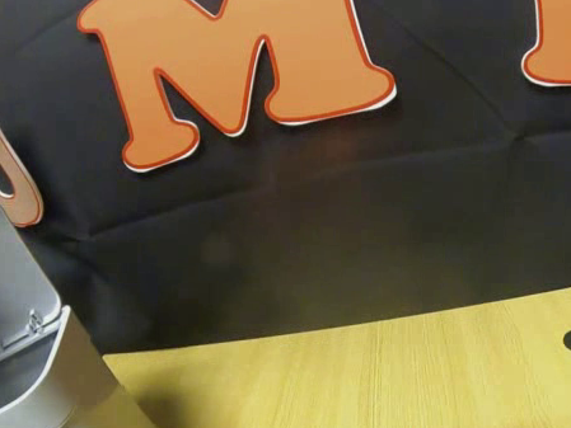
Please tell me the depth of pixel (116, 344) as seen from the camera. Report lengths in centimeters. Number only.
77.9
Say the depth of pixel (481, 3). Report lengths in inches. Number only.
13.7
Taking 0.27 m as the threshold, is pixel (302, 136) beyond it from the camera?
yes
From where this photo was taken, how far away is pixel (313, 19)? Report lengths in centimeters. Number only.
39.8
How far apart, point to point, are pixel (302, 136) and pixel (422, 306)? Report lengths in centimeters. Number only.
34.7
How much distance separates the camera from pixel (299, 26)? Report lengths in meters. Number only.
0.405
